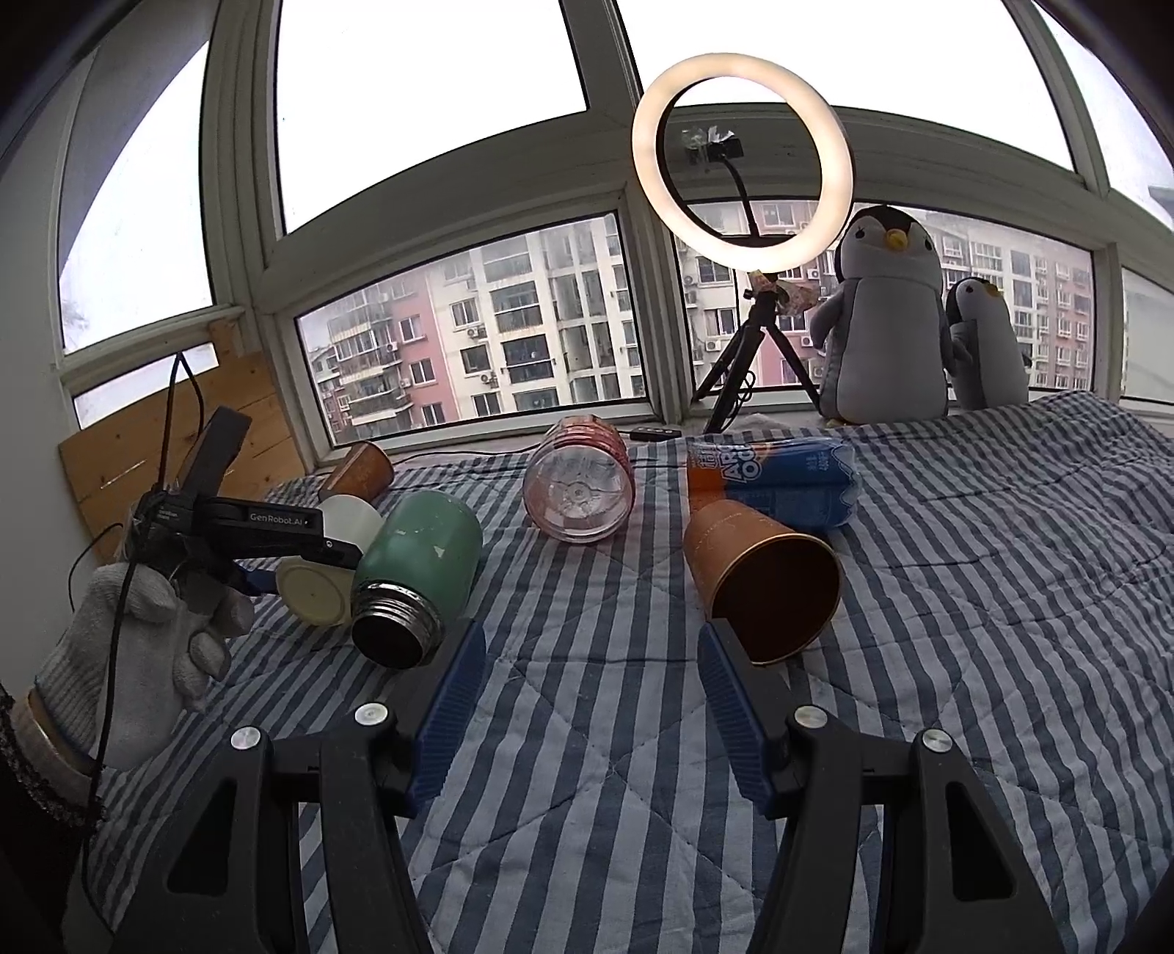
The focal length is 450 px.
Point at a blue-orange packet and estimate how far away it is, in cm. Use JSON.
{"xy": [771, 478], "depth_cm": 28.7}
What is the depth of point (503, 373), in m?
0.692
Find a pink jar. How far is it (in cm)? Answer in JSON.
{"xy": [580, 485], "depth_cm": 33.6}
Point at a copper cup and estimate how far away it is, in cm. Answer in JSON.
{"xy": [764, 573], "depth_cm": 22.8}
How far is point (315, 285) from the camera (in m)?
0.599
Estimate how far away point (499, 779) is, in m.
0.176
